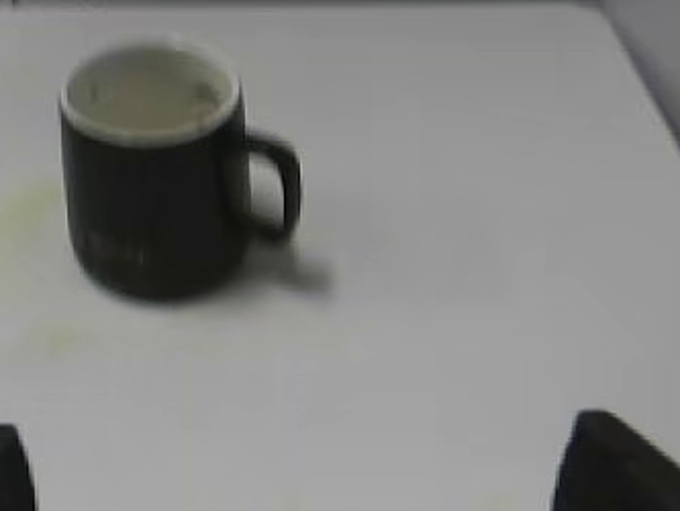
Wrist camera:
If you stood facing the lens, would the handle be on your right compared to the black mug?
no
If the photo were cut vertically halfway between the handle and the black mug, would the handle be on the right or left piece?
right
